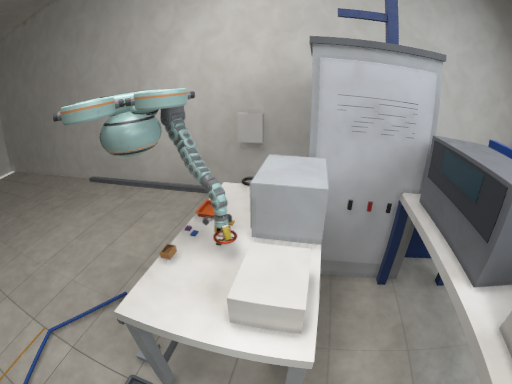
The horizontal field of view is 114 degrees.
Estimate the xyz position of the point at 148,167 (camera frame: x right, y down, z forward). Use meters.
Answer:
(-1.831, -0.417, 4.124)

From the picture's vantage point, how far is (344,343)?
1537 mm

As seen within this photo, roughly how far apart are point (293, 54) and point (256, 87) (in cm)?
66.0

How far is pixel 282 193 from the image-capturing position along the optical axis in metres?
1.319

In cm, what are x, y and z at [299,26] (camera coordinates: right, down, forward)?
(54.9, -208.9, 276.5)

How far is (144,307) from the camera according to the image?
962 millimetres

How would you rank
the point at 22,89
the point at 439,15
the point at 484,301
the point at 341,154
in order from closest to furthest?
the point at 484,301 → the point at 341,154 → the point at 439,15 → the point at 22,89

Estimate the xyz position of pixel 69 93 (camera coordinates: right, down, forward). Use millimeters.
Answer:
(-3674, -1941, 3898)

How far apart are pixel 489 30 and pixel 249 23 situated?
11.306ft

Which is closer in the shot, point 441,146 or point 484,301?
point 484,301

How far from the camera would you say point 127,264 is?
2.321m

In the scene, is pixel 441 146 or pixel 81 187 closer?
pixel 441 146

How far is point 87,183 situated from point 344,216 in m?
4.705

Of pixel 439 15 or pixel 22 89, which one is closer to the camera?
pixel 439 15

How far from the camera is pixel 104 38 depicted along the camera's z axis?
331.7cm

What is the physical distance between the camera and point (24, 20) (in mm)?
3356

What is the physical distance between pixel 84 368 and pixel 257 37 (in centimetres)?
386.0

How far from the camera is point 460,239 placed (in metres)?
1.006

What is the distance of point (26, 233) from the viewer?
265.3cm

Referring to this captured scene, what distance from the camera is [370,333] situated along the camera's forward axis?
62.41 inches

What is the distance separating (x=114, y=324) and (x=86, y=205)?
8.462 feet

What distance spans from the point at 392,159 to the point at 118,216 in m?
3.315

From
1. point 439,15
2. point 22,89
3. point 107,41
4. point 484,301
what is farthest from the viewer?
point 22,89
